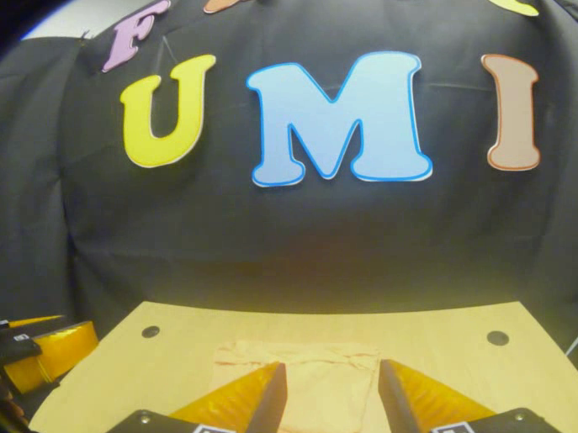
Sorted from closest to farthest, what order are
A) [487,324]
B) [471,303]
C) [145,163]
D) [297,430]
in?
[297,430]
[487,324]
[471,303]
[145,163]

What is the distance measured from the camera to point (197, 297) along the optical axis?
0.739 metres

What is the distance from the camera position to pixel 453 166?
0.475 m

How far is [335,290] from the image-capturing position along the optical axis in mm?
628

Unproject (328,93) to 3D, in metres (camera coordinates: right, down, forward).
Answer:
(0.072, -0.297, 0.512)

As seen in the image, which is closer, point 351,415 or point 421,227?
point 351,415

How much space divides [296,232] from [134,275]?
0.609 meters

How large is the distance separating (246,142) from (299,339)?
52.2 centimetres

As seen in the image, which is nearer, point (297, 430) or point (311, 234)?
point (297, 430)

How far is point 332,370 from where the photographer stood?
0.440m

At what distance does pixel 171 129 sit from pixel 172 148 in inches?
2.57

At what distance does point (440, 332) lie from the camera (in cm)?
48.9

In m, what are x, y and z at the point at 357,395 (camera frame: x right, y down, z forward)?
(0.108, 0.347, 0.355)

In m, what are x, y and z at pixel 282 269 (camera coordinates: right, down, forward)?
(-0.018, 0.145, 0.643)

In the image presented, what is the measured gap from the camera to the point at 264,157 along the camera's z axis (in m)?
0.573

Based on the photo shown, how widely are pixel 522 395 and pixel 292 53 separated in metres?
0.918

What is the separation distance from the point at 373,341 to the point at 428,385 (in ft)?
1.620

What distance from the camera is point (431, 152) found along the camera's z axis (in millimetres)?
480

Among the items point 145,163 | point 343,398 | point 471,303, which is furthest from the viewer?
point 145,163

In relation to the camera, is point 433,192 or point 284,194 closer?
point 433,192

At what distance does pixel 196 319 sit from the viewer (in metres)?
0.690

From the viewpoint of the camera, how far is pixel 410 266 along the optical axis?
563mm

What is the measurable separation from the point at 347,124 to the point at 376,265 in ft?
1.172
